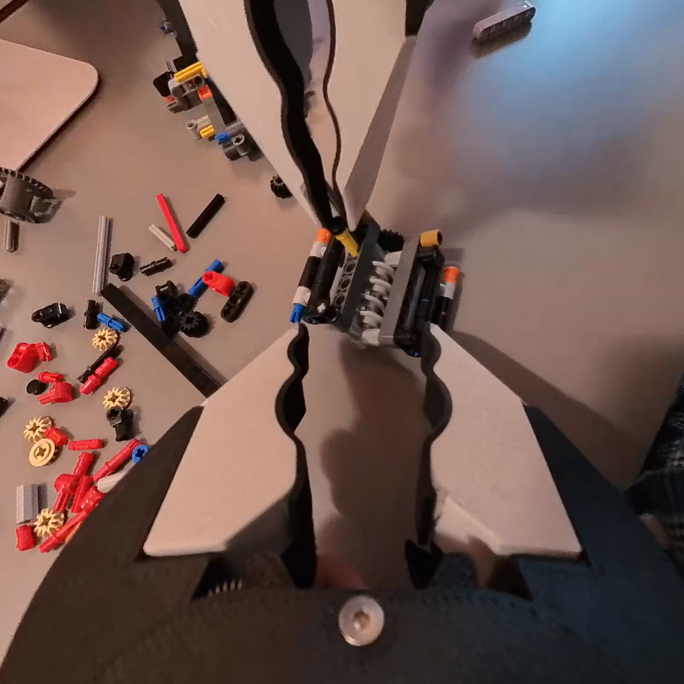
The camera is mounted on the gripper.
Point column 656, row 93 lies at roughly 0.20 m from the camera.
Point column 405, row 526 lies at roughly 0.14 m from the camera.
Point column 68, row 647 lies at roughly 0.05 m from the camera.
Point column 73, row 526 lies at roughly 0.16 m from the camera.
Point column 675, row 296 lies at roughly 0.15 m from the camera.
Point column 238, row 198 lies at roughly 0.23 m from the camera.
